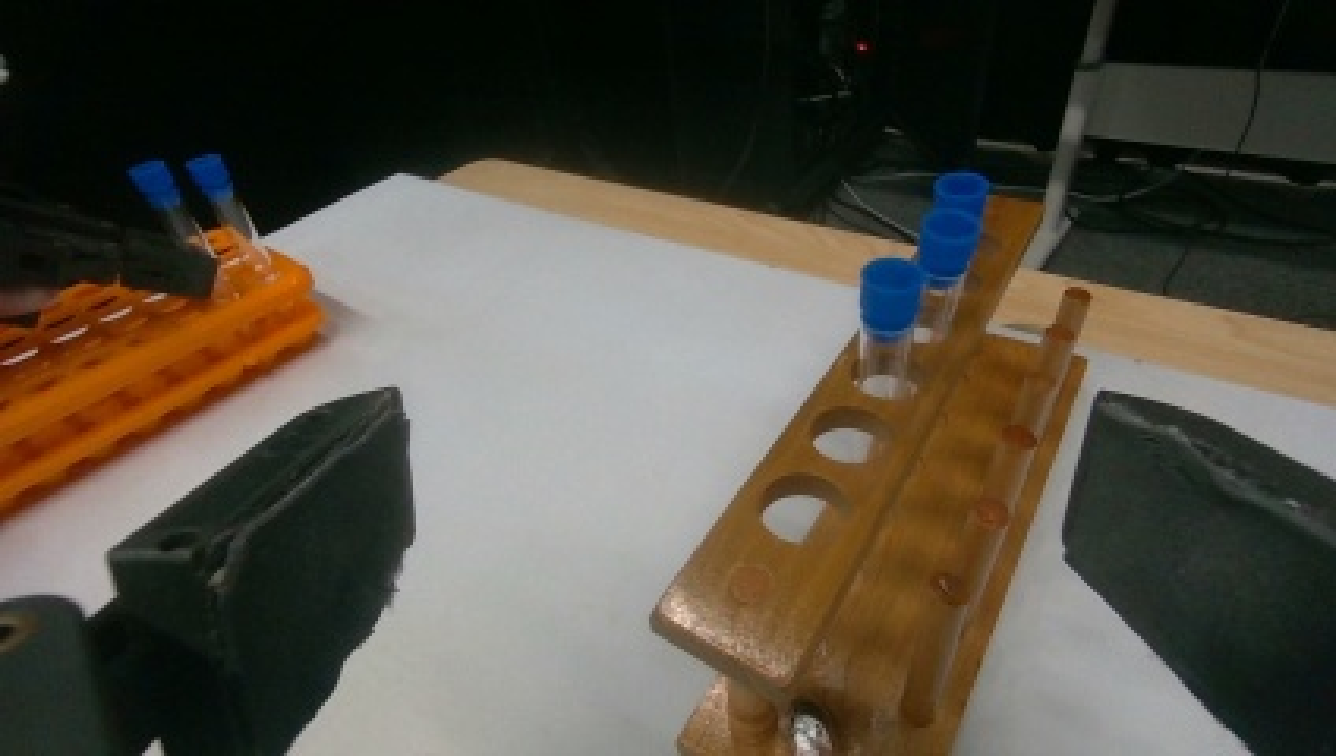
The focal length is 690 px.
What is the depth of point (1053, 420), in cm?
28.3
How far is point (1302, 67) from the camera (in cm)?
140.5
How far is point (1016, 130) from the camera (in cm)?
194.1
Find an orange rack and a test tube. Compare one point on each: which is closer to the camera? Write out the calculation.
Orange rack: at (127, 354), depth ≈ 34.4 cm
Test tube: at (893, 275), depth ≈ 18.0 cm
Depths: 18.0 < 34.4
Closer to the camera: test tube
